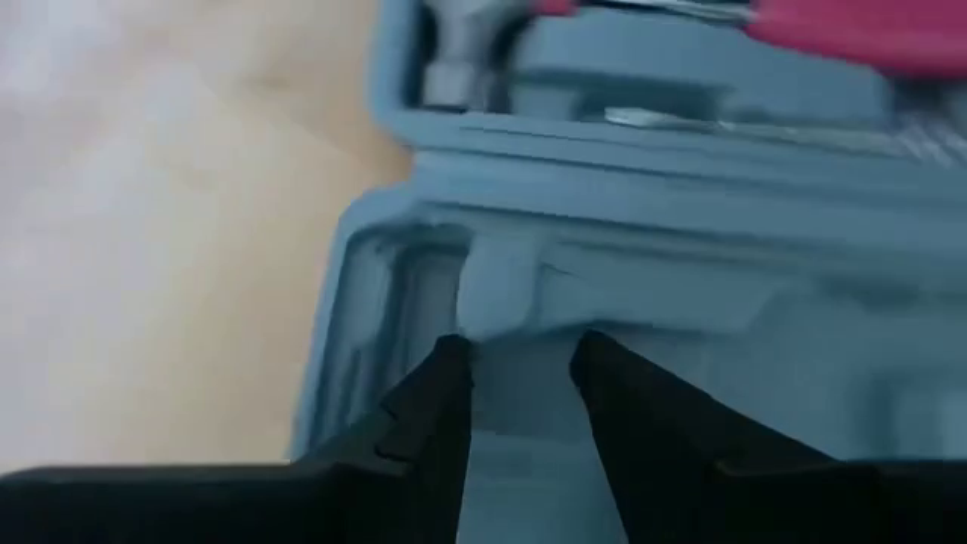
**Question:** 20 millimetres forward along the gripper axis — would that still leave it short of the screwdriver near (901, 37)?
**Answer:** Yes

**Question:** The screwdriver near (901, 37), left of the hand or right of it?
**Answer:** right

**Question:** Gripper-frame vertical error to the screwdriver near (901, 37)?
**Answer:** Up by 70 millimetres

